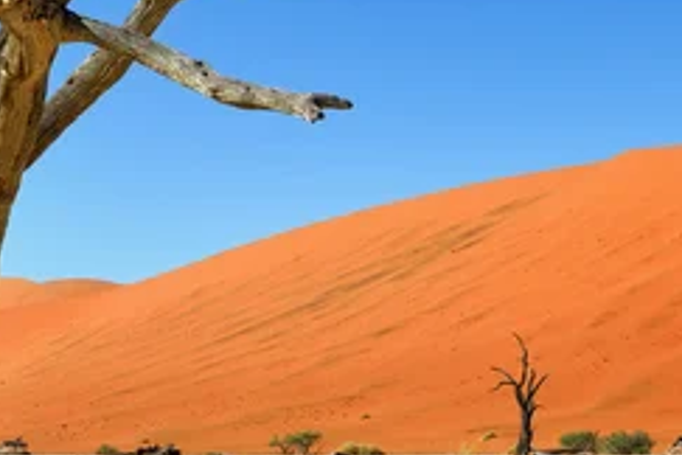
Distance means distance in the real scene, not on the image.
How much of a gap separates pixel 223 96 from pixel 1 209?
161 cm

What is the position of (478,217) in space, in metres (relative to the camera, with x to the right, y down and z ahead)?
(5.45, -0.40, 59.74)

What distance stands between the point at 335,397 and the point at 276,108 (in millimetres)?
36777

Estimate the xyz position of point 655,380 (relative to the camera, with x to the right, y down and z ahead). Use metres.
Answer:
(7.71, 3.75, 37.15)

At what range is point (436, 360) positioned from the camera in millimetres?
42612

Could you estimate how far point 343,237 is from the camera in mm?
65197

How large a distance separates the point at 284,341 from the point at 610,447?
68.0 feet

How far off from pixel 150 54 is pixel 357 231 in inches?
2361

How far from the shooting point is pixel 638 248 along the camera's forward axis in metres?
48.3

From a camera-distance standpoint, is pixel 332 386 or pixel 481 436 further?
pixel 332 386

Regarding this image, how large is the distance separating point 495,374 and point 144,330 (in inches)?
910

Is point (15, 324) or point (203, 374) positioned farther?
point (15, 324)

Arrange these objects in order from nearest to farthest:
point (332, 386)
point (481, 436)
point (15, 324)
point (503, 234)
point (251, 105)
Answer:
point (251, 105) < point (481, 436) < point (332, 386) < point (503, 234) < point (15, 324)

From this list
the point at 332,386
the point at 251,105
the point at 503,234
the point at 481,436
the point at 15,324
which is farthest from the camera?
the point at 15,324

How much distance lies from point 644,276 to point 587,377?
7985 mm

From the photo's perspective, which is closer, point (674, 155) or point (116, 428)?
point (116, 428)

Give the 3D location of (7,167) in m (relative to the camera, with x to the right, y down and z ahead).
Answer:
(-1.35, -0.24, 5.99)

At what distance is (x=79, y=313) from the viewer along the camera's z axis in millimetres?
74728

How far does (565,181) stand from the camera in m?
61.4

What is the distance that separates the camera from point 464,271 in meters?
52.4

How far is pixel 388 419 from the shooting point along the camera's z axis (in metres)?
37.8

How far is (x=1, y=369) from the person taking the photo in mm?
61482

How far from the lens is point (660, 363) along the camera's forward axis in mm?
38291
